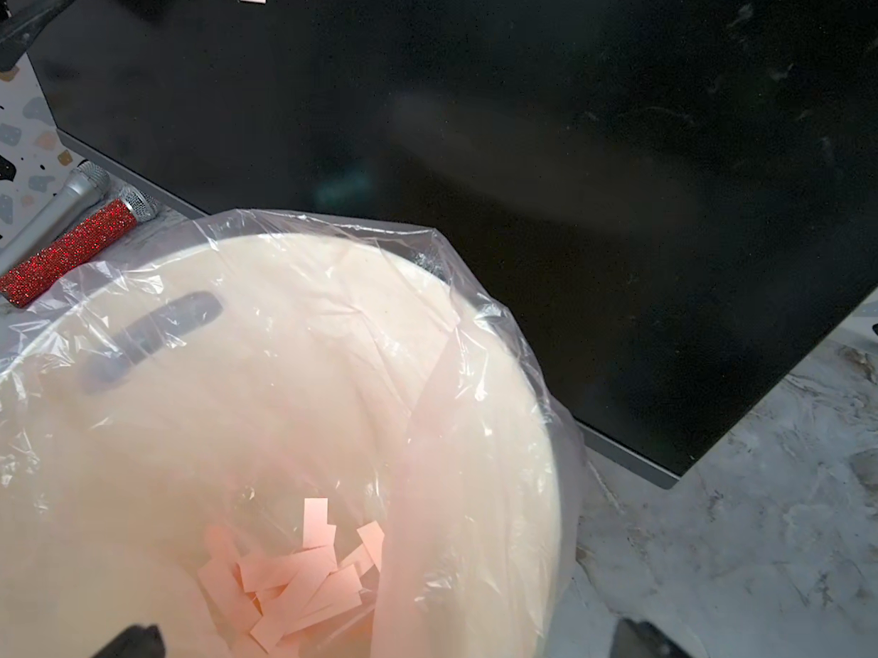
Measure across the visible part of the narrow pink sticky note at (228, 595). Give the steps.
Actual size ≈ 5.2 cm
Endpoints: (208, 562), (248, 629)
Size in pixels = √((248 - 208)² + (629 - 562)²) = 78 px
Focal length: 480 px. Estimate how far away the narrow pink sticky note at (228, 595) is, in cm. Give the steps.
Distance = focal length · actual size / size in pixels = 480 · 5.2 / 78 = 32.0 cm
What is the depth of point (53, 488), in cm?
23.9
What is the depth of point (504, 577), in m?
0.182
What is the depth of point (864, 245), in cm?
17.6
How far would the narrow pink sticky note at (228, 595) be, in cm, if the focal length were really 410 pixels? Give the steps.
Distance = focal length · actual size / size in pixels = 410 · 5.2 / 78 = 27.3 cm
